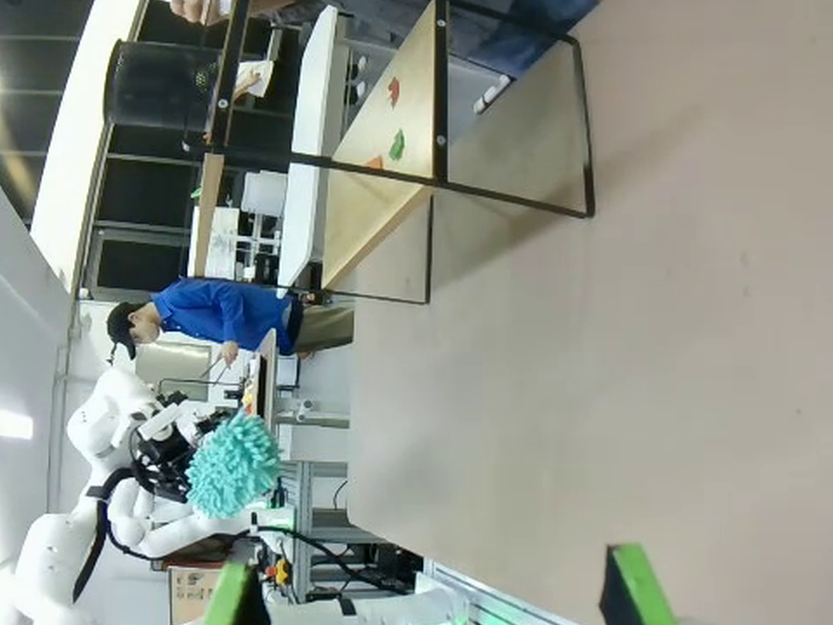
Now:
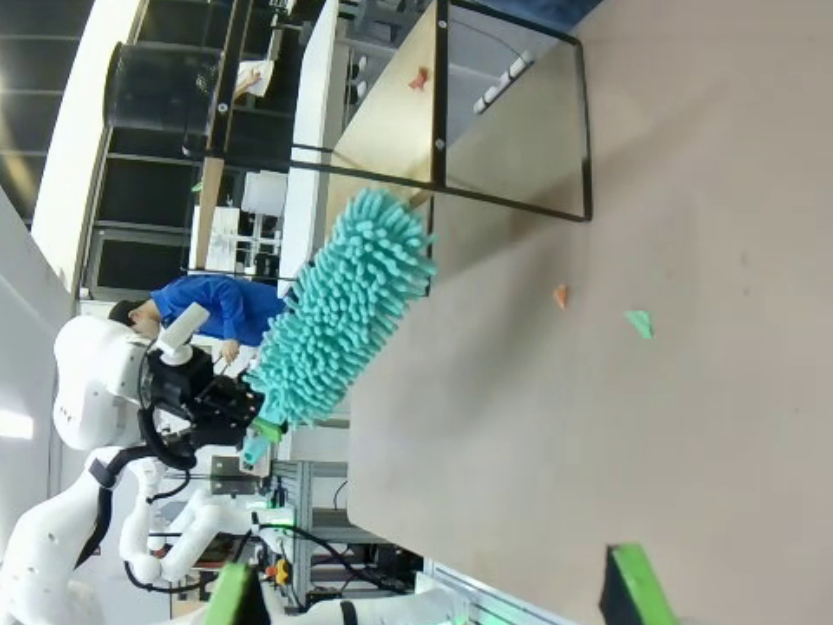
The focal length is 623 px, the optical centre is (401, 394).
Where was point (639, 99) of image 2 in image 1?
[639, 100]
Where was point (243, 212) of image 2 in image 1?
[243, 212]
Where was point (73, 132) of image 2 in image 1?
[73, 131]
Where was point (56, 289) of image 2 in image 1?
[56, 289]
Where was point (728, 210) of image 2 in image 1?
[727, 211]
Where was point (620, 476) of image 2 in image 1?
[620, 477]
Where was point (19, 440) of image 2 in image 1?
[19, 440]
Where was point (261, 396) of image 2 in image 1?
moved
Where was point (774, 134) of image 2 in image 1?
[774, 135]
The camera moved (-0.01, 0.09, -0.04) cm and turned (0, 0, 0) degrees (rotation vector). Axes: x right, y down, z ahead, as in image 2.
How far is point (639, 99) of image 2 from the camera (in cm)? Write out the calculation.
Match in image 1: (639, 100)
Lens distortion: too large to triangulate
Depth ≈ 46.8 cm
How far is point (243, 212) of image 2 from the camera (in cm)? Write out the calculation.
Match in image 1: (243, 212)
Lens distortion: too large to triangulate
Depth ≈ 447.9 cm
